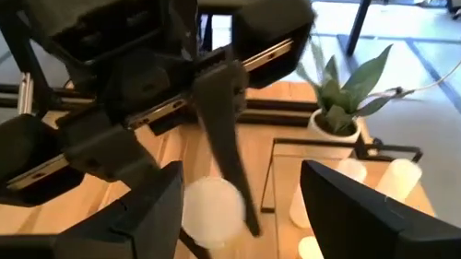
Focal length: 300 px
L/R offset to the white cap at <310, 253> from the tips? In centimeters, please. Return JSON. Count right as positive.
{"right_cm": 7.1}
The white cap at <310, 253>: still ahead of the fingertips after they advance 30 centimeters in the direction they face? Return JSON.
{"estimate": false}
